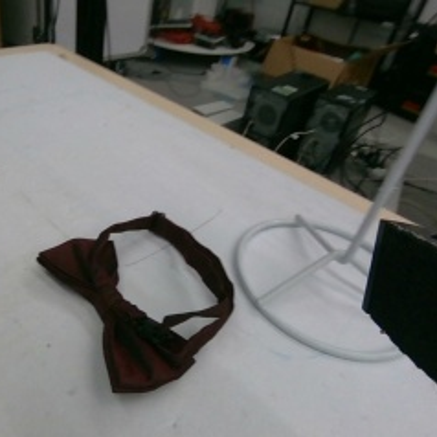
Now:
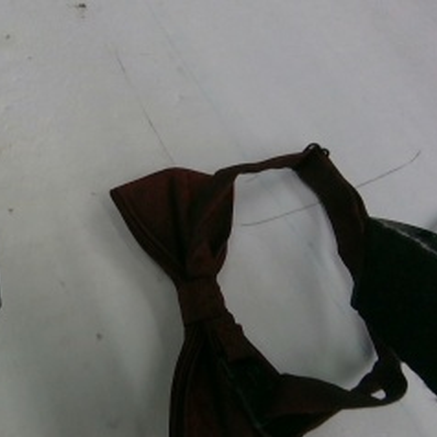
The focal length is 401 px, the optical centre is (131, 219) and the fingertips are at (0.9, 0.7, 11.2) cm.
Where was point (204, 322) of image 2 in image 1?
[112, 307]
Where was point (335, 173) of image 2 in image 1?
[171, 223]
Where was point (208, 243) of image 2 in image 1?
[104, 269]
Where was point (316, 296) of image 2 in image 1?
[181, 290]
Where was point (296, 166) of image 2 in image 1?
[150, 227]
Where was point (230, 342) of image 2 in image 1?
[131, 311]
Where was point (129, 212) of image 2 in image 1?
[51, 267]
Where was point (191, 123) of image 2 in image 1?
[80, 219]
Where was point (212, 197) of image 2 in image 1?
[100, 242]
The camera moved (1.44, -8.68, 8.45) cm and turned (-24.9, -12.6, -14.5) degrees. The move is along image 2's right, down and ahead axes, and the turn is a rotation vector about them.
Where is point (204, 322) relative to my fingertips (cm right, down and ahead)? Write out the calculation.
Same point in image 1: (112, 307)
Lens distortion: small
Corrected for the turn = (112, 307) rotated by (24.9, 12.6, 14.5) degrees = (202, 135)
Disparity in y = 135 - 322 = -187 px
Pixels from centre = 135 - 219 = -84 px
Depth = (focal length * move down - pixels from centre * move ahead) / disparity = (401 * (-8.68) - (-84) * 8.45) / (-187) = (-3480.68 - (-709.8)) / (-187) = -2770.88 / (-187) = 14.8 cm
Right of the camera = (x - centre x) * depth / focal length = (204 - 131) * 14.8 / 401 = 2.7 cm
Down from the camera = (y - centre y) * depth / focal length = (322 - 219) * 14.8 / 401 = 3.8 cm
Offset = (right, down, depth) - fingertips = (2.7, 3.8, 14.8) - (0.9, 0.7, 11.2) = (1.8, 3.1, 3.6) cm
If I closed now, would that point be between the fingertips? no
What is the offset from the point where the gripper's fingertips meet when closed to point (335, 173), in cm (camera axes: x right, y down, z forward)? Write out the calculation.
Same point in image 1: (171, 223)
Lens distortion: small
Corrected for the turn = (171, 223) rotated by (24.9, 12.6, 14.5) degrees = (294, 59)
Disparity in y = 59 - 173 = -114 px
Pixels from centre = 59 - 219 = -160 px
Depth = (focal length * move down - pixels from centre * move ahead) / disparity = (401 * (-8.68) - (-160) * 8.45) / (-114) = (-3480.68 - (-1352)) / (-114) = -2128.68 / (-114) = 18.7 cm
Right of the camera = (x - centre x) * depth / focal length = (335 - 131) * 18.7 / 401 = 9.5 cm
Down from the camera = (y - centre y) * depth / focal length = (173 - 219) * 18.7 / 401 = -2.1 cm
Offset = (right, down, depth) - fingertips = (9.5, -2.1, 18.7) - (0.9, 0.7, 11.2) = (8.6, -2.8, 7.5) cm
If I closed now, would that point be between the fingertips? no
